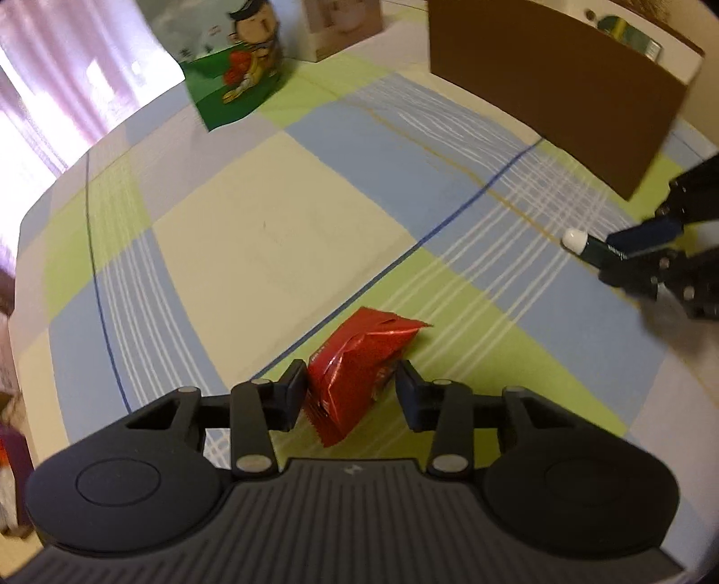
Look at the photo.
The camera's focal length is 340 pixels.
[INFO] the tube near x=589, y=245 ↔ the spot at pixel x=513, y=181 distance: 2.9 in
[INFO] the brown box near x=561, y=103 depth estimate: 7.8 in
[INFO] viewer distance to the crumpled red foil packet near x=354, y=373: 5.2 in
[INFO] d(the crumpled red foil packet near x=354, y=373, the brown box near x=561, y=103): 9.9 in
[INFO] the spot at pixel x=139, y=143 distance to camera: 12.5 in
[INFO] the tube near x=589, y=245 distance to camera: 6.7 in
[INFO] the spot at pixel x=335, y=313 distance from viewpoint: 7.4 in
